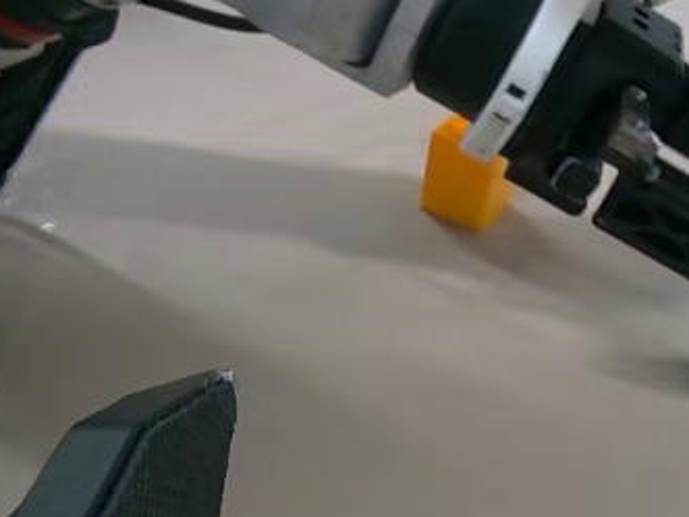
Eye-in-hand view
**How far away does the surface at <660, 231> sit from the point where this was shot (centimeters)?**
24.6 centimeters

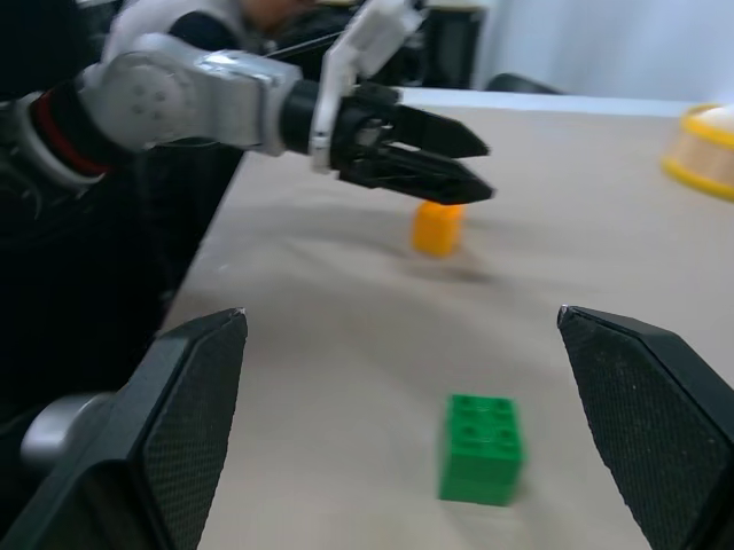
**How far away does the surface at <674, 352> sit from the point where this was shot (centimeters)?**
7.4 centimeters

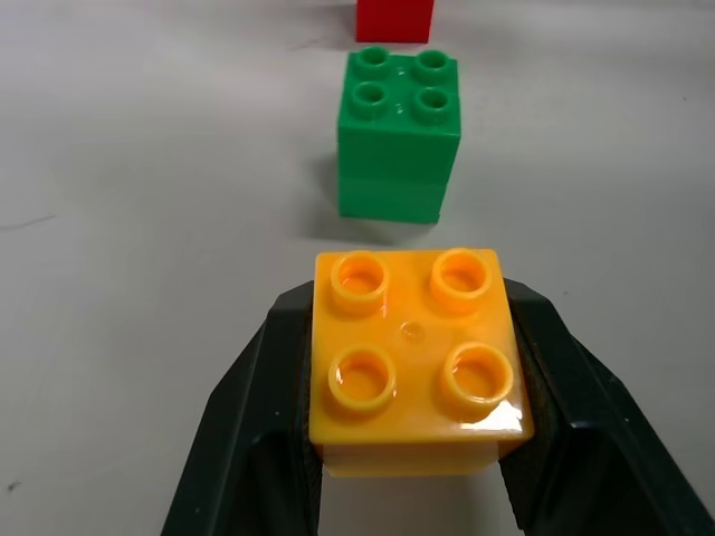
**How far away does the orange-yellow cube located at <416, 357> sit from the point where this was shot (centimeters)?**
7.1 centimeters

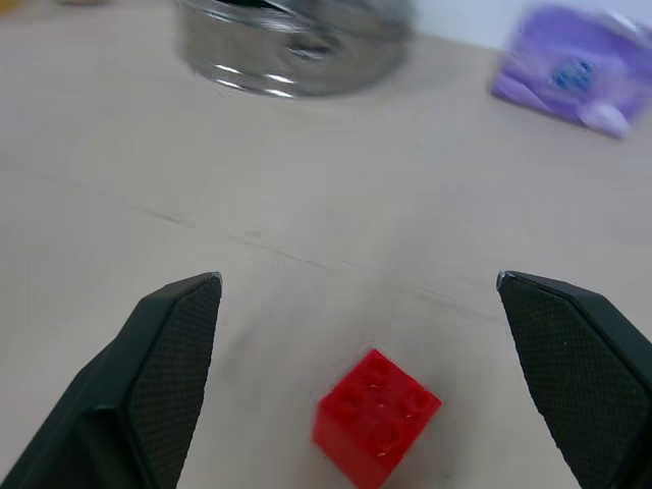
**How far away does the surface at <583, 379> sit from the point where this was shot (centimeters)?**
7.0 centimeters

